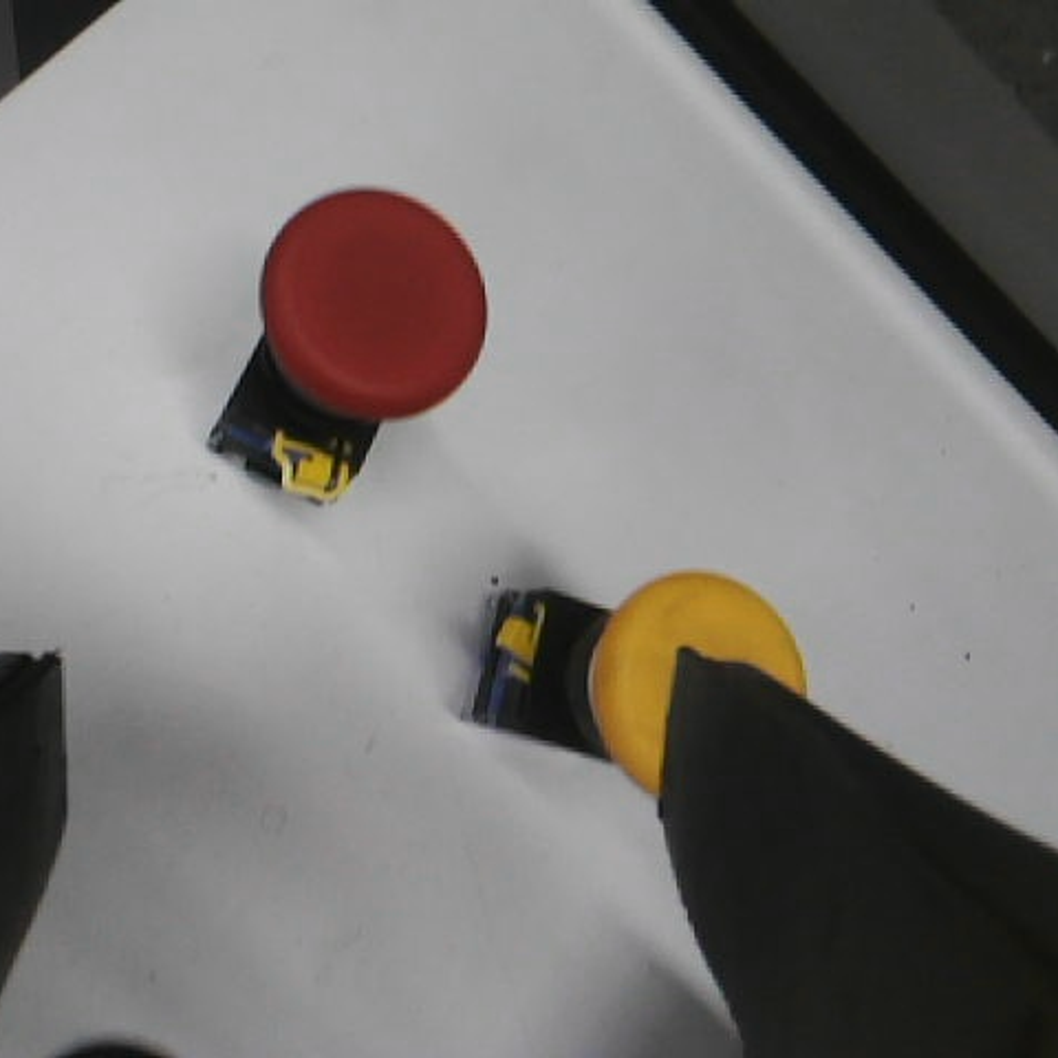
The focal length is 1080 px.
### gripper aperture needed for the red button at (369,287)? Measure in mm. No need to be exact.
Just about 37 millimeters.

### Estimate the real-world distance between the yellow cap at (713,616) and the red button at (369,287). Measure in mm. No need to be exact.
Around 79 millimeters.

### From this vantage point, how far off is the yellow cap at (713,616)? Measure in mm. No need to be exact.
Its depth is about 182 millimeters.

